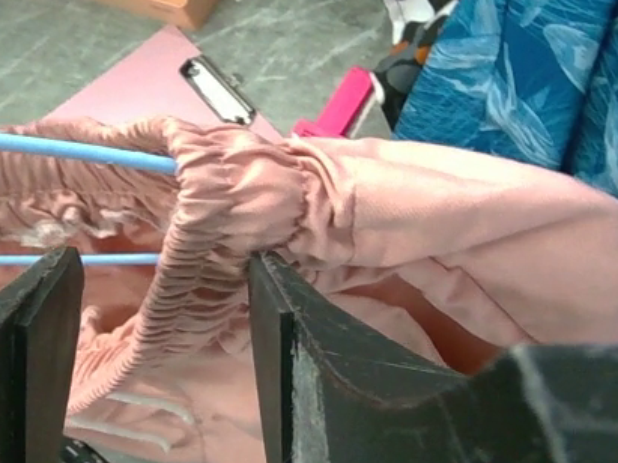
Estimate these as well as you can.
How much more distant than pixel (263, 313) is the pink board at (143, 81) in centimetres? A rough figure will do.

The pink board at (143, 81) is farther by 51 centimetres.

Now find how far pixel (253, 63) is from pixel (263, 313). Measure in centimetres. A rough figure will do.

Around 53 centimetres.

What's the camera depth reading for pixel (360, 90) in centimetres? A rough figure will do.

Pixel (360, 90) sits about 58 centimetres away.

Which lies at a shorter distance from the camera: pixel (253, 63) or pixel (489, 0)?

Pixel (489, 0) is closer to the camera.

what is distance of pixel (20, 301) to the camera
Measure in centimetres. A rough figure will do.

Roughly 10 centimetres.

